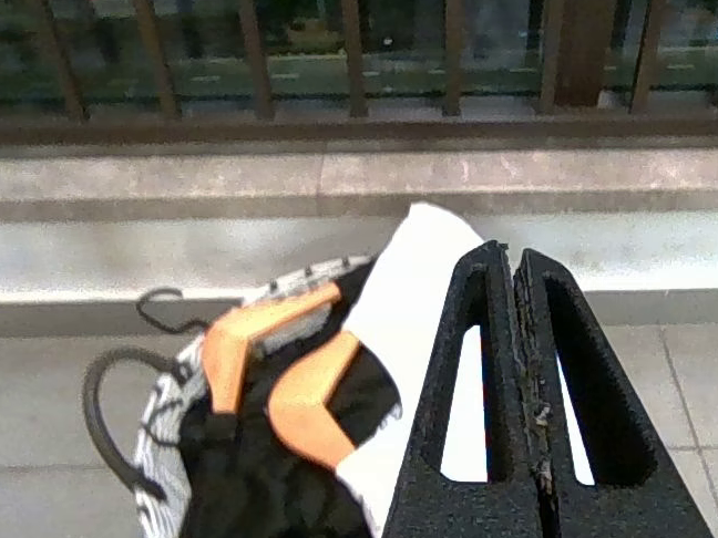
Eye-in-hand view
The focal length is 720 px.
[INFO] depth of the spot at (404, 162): 99.5 cm
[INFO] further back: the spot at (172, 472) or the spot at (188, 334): The spot at (188, 334)
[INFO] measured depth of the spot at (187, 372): 69.1 cm
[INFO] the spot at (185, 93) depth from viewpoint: 102.9 cm
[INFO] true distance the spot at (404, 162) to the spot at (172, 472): 52.1 cm
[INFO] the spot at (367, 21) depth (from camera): 93.9 cm
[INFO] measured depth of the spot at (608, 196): 92.7 cm
